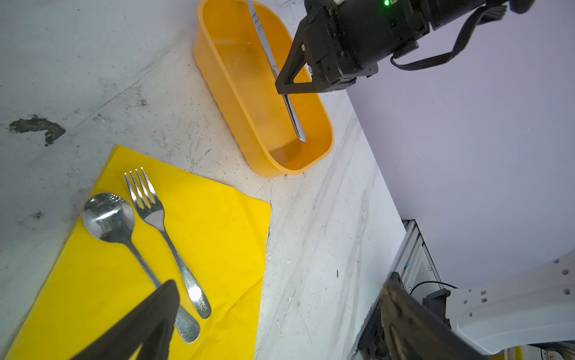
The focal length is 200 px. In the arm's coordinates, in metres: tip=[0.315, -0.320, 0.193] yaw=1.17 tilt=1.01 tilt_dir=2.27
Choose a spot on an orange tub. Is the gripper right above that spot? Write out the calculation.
Orange tub: pixel (218, 78)
Where the gripper would land: (188, 279)
Gap right in the picture: about -0.011 m (as if seen from straight overhead; perspective puts the point's pixel right of the landing spot)
Gap up in the picture: about 0.219 m
Picture right, in the arm's axes = (cos(yaw), sin(yaw)) = (cos(1.17), sin(1.17)) = (0.390, 0.921)
Picture up, in the arm's axes = (-sin(yaw), cos(yaw)) = (-0.921, 0.390)
Move = gap right * picture right + gap up * picture up = -0.011 * (0.390, 0.921) + 0.219 * (-0.921, 0.390) = (-0.206, 0.075) m
New position = tip + move = (0.315, -0.320) + (-0.206, 0.075) = (0.109, -0.245) m
Length of the move = sqrt((-0.206)^2 + 0.075^2) = 0.219 m
Lined up (within 0.02 m)? 0.219 >= 0.02, so no
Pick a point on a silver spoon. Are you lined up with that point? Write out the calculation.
Silver spoon: pixel (108, 218)
Where the gripper would land: (188, 279)
Gap right in the picture: about -0.080 m
Gap up in the picture: about 0.050 m
Picture right, in the arm's axes = (cos(yaw), sin(yaw)) = (cos(1.17), sin(1.17)) = (0.390, 0.921)
Picture up, in the arm's axes = (-sin(yaw), cos(yaw)) = (-0.921, 0.390)
Move = gap right * picture right + gap up * picture up = -0.080 * (0.390, 0.921) + 0.050 * (-0.921, 0.390) = (-0.077, -0.054) m
New position = tip + move = (0.315, -0.320) + (-0.077, -0.054) = (0.238, -0.374) m
Length of the move = sqrt((-0.077)^2 + (-0.054)^2) = 0.094 m
Lined up (within 0.02 m)? 0.094 >= 0.02, so no
